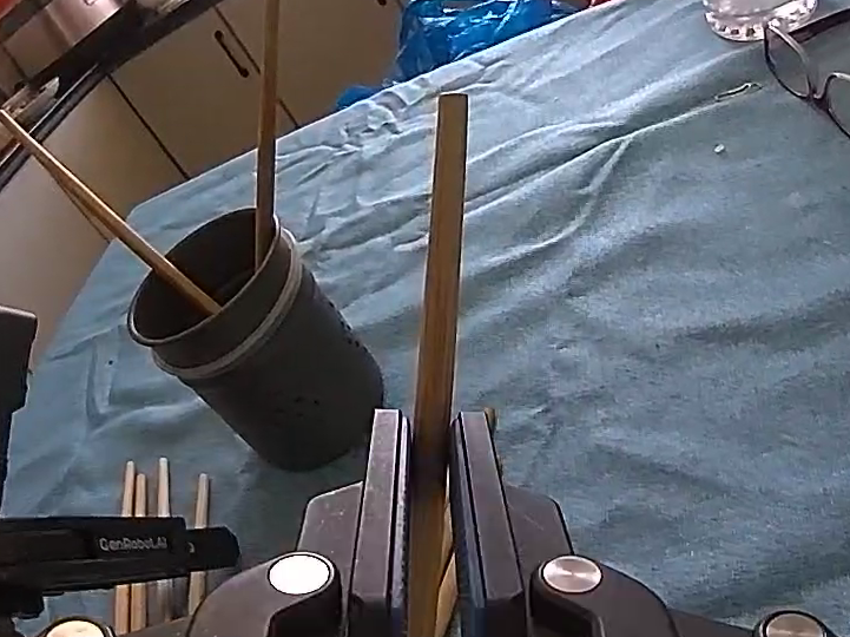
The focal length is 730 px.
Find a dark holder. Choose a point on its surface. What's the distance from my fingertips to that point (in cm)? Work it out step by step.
Where the fingertips would meet: at (423, 442), depth ≈ 12.9 cm
Dark holder: at (289, 378), depth ≈ 30.0 cm
Forward = object depth - fingertip depth = 30.0 - 12.9 = 17.1 cm
Right of the fingertips ≈ -5.5 cm
Down from the fingertips ≈ 2.1 cm
Total distance = √(forward² + right² + down²) = √(17.1² + (-5.5)² + 2.1²) = 18.1 cm
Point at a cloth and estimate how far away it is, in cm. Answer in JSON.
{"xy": [689, 271], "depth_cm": 30.7}
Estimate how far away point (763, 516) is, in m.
0.21
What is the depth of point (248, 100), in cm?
167.4
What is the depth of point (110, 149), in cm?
159.4
